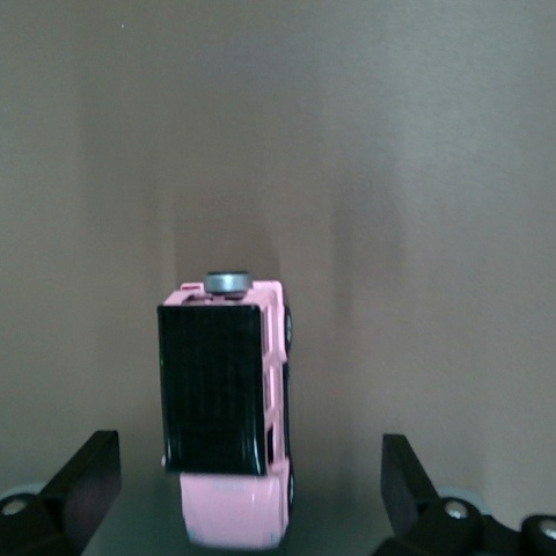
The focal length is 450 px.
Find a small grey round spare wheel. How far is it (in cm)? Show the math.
Position in the image: (225, 282)
Endpoints: (204, 284), (251, 282)
Apparent size = √((251 - 204)² + (284 - 282)²) = 47 px
Actual size ≈ 2.0 cm
Distance from the camera = focal length × actual size / apparent size = 450 × 2.0 / 47 = 19.1 cm
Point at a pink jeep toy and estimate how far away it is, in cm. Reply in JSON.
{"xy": [225, 412], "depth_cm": 16.7}
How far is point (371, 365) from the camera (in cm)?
22.0
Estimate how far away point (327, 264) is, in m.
0.220
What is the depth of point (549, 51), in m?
0.201
